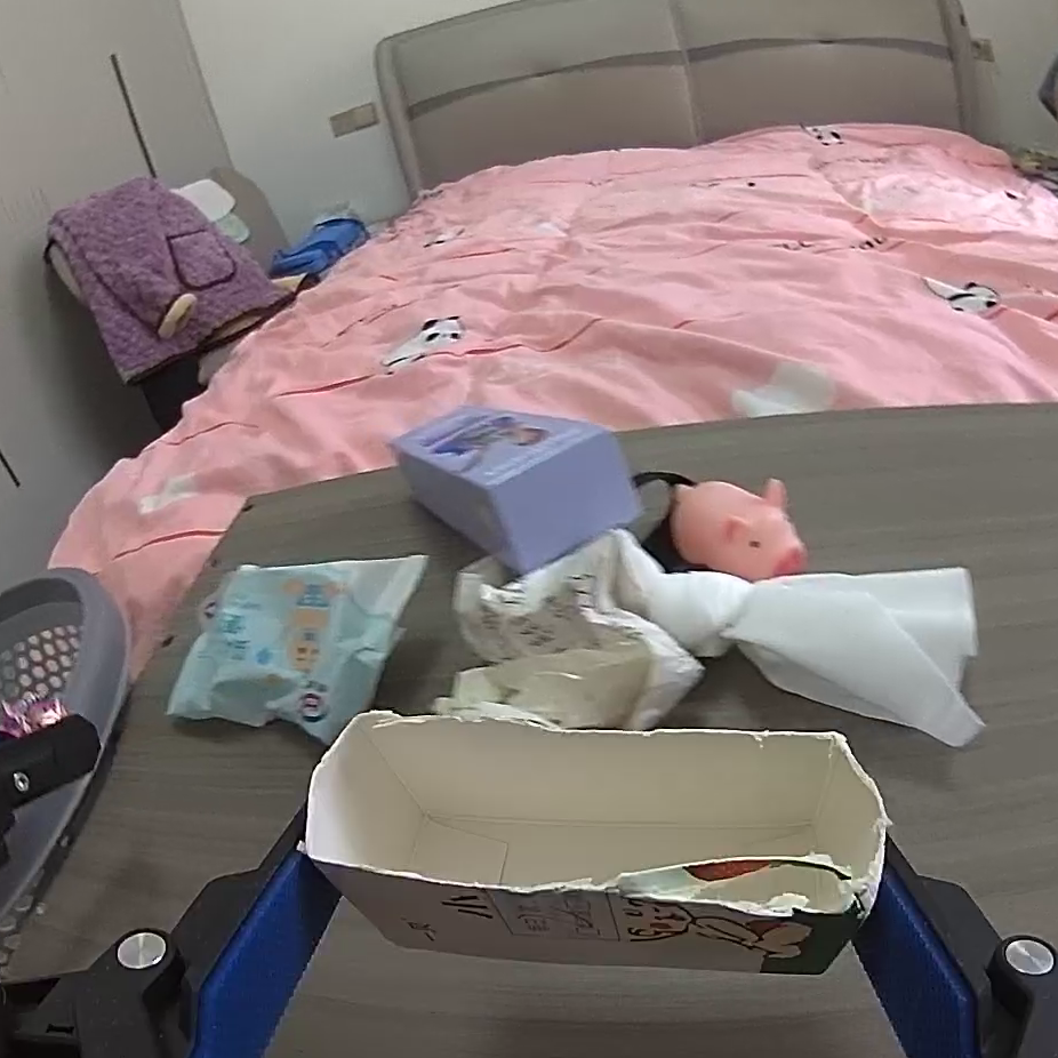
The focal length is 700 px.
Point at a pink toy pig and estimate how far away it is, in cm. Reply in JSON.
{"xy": [742, 528], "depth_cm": 22.9}
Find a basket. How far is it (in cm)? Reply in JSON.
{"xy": [27, 659], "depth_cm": 35.8}
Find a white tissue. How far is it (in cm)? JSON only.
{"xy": [850, 625], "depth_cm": 18.1}
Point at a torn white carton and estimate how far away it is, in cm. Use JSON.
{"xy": [587, 831], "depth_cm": 9.9}
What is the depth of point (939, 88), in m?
1.52
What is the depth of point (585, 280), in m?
0.74
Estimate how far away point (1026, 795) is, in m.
0.17
